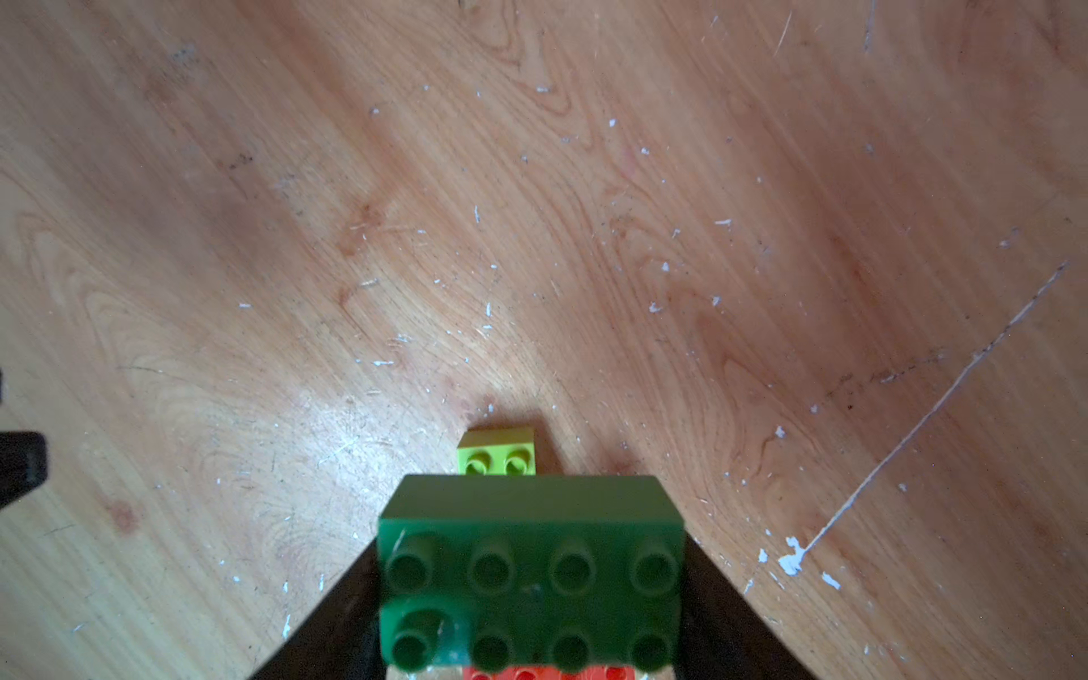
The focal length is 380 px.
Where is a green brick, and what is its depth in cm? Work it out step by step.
Location: (530, 570)
Endpoints: (382, 573), (680, 573)
Size in pixels = 680 - 382 = 298 px
True size ≈ 5.3 cm
Depth = focal length * true size / size in pixels = 380 * 5.3 / 298 = 6.8 cm
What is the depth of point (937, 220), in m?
0.173
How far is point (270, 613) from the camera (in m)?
0.182
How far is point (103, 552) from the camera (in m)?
0.181
